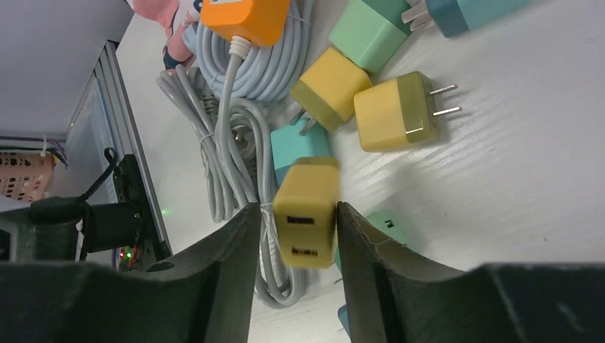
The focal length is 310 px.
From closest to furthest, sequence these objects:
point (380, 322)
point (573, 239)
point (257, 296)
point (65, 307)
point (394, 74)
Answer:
1. point (65, 307)
2. point (380, 322)
3. point (573, 239)
4. point (394, 74)
5. point (257, 296)

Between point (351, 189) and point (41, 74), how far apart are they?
1.960 feet

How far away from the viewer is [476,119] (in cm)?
18.1

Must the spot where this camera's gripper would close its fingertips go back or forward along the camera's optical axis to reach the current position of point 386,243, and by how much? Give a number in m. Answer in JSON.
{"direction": "back", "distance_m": 0.056}

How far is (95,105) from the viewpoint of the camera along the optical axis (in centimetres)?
55.1

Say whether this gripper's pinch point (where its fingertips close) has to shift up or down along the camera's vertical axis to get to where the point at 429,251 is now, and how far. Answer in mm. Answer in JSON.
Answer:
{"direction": "down", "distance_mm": 35}

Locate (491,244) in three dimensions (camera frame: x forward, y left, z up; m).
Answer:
(0.177, -0.111, -0.042)

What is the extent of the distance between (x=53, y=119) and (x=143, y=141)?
13.08 inches

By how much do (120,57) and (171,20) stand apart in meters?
0.169

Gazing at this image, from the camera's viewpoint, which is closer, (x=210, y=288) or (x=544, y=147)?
(x=210, y=288)

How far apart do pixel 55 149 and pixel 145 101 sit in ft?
1.219

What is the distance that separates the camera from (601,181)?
149 mm

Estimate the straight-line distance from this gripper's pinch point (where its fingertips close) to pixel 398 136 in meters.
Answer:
0.080

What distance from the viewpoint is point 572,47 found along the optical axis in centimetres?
15.4

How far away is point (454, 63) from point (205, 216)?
0.286 meters

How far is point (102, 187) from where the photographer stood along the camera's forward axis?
53.2 centimetres

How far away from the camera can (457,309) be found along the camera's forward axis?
0.037 m

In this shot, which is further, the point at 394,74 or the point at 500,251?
the point at 394,74

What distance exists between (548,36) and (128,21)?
0.569 metres

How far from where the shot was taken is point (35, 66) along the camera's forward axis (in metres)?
0.512

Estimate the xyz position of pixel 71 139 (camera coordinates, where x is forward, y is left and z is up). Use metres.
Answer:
(0.633, 0.475, 0.068)

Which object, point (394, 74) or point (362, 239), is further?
point (394, 74)

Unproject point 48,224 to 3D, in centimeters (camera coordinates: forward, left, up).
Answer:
(33.0, 27.3, -5.6)

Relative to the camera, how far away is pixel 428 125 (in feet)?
0.579

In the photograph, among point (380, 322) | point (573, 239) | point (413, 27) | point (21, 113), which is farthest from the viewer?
point (21, 113)

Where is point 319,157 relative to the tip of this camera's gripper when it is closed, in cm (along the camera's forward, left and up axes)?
(2.2, -1.2, 2.5)

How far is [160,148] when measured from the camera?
0.412 meters
